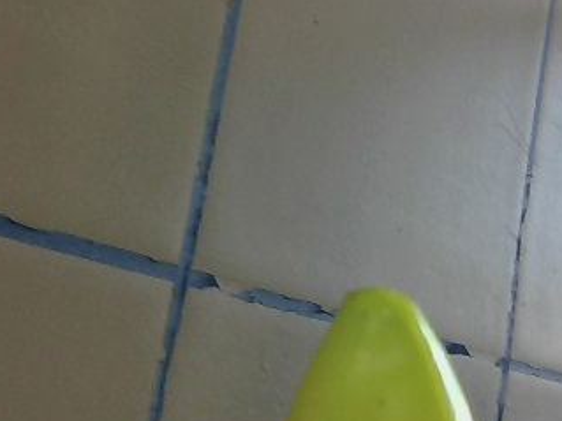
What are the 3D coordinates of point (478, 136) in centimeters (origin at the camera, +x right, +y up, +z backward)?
(17.2, 6.5, -71.1)

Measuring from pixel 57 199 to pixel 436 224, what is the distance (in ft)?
1.140

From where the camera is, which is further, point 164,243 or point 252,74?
point 252,74

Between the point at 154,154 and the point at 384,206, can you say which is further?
the point at 384,206

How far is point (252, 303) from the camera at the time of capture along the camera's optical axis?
512 millimetres

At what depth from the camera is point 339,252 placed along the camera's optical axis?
0.574 meters

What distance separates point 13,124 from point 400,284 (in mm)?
337

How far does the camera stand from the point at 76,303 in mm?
420

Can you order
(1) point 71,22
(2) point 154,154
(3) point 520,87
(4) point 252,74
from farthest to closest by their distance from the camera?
(3) point 520,87 > (4) point 252,74 > (2) point 154,154 > (1) point 71,22

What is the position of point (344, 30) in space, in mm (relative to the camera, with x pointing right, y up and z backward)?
(45, 127, -573)

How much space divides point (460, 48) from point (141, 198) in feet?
1.163

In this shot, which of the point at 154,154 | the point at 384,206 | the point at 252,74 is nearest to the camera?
the point at 154,154

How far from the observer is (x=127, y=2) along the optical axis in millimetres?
436

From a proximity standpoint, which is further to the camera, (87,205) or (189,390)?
(189,390)

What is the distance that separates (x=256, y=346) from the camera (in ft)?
1.692

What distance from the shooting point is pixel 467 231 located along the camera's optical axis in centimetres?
70.1

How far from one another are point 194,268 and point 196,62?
120 mm

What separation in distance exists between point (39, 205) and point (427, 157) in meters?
0.346

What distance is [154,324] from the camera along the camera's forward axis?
457 millimetres

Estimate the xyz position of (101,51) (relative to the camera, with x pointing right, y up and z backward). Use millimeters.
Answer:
(-94, 83, -425)

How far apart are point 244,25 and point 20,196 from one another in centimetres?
18.2

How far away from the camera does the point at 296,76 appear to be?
537 millimetres

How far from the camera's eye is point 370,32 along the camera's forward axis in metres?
0.595
